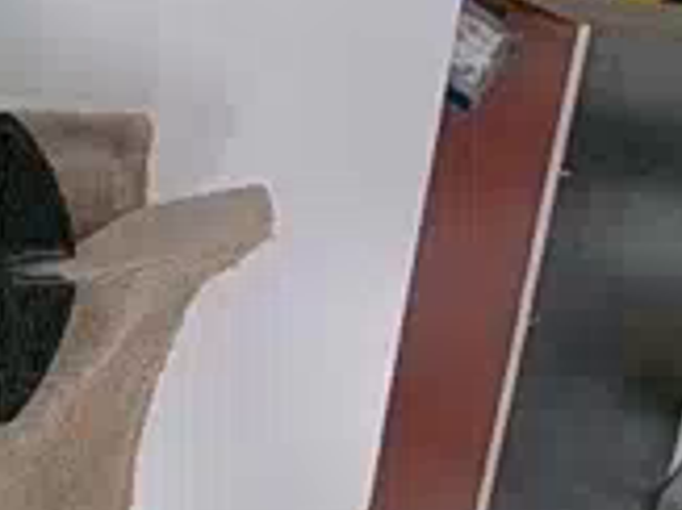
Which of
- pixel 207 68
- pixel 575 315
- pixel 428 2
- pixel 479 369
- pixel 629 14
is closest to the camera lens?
pixel 207 68

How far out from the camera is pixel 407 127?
0.432 metres

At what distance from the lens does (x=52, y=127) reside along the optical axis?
0.261 meters

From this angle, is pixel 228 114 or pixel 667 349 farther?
pixel 667 349

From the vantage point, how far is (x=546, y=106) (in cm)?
282.9

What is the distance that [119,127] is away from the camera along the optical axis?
279 mm

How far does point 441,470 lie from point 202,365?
8.587 feet

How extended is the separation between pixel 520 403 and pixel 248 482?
304.6 cm

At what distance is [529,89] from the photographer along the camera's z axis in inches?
106.03

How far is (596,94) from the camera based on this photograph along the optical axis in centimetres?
319.5

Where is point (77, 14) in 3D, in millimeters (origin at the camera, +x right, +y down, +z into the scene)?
(-77, -70, 268)

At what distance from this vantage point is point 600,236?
365.4 cm

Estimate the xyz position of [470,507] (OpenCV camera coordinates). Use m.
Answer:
(0.460, 0.894, 3.168)

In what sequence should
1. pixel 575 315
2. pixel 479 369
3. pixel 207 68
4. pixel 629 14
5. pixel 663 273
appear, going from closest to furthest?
1. pixel 207 68
2. pixel 629 14
3. pixel 479 369
4. pixel 575 315
5. pixel 663 273

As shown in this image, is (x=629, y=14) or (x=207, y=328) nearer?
(x=207, y=328)

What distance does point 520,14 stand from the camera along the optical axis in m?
2.528

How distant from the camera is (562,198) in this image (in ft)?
10.480

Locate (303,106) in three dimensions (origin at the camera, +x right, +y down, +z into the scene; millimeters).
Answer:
(-15, -59, 364)

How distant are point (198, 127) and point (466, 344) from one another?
251.5 cm

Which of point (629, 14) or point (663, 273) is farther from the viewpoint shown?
point (663, 273)

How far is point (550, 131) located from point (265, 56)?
106.51 inches

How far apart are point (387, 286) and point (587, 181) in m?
3.038

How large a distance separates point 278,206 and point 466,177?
2.154 metres
